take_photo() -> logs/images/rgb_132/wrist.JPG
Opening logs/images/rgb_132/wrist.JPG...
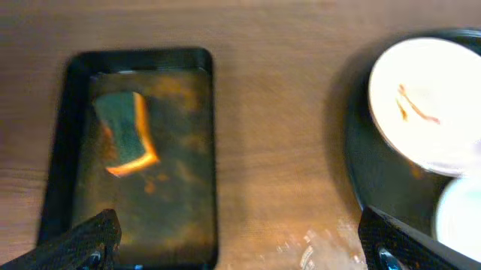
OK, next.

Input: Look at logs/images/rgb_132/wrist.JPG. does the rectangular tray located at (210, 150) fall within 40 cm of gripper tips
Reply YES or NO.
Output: YES.
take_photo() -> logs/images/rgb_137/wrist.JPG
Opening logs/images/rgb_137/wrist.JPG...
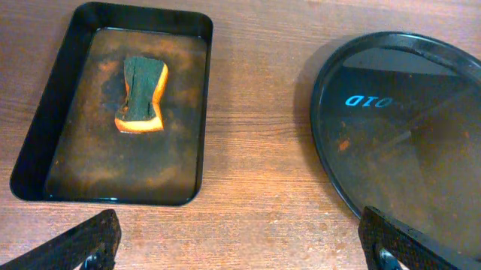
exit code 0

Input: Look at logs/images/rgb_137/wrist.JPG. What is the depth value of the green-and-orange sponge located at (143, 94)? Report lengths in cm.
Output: 29.9
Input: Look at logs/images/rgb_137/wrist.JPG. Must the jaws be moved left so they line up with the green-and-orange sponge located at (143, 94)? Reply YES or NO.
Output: YES.
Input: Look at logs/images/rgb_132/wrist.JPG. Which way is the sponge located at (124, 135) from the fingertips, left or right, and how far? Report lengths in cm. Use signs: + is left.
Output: +13.9
